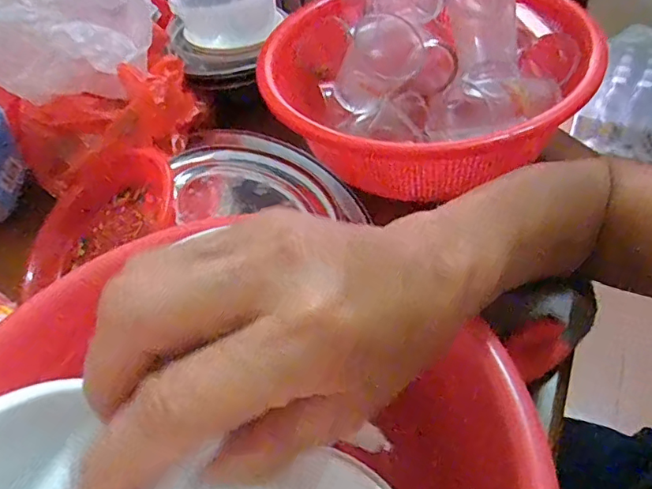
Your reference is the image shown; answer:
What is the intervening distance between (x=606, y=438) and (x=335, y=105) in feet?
1.296

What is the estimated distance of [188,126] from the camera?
1.755 ft

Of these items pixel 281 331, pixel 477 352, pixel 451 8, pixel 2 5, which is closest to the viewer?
pixel 281 331

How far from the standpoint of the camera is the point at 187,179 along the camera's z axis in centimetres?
47.7

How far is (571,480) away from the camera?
0.432 metres

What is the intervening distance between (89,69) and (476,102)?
1.120ft

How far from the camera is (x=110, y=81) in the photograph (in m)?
0.471

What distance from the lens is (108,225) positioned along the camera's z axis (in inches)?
18.18

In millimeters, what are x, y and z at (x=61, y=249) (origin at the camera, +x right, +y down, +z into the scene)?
(-229, 3, 472)

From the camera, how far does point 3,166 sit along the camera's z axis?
512mm

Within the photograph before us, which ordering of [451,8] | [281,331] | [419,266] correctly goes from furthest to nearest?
[451,8], [419,266], [281,331]

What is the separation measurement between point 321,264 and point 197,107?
437 mm

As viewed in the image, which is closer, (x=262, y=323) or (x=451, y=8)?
(x=262, y=323)

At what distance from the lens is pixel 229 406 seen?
138 millimetres

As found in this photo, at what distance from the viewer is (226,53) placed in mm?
569

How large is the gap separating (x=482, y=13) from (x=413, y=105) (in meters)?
0.105

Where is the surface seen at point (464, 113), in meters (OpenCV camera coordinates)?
(0.122, -0.115, 0.441)

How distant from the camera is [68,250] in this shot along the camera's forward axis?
0.472m

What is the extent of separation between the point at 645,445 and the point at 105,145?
0.552 m

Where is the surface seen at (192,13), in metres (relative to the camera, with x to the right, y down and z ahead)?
(-0.142, -0.249, 0.552)

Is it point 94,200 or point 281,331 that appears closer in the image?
point 281,331

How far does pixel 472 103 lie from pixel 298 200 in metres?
0.170

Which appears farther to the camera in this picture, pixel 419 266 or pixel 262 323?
pixel 419 266
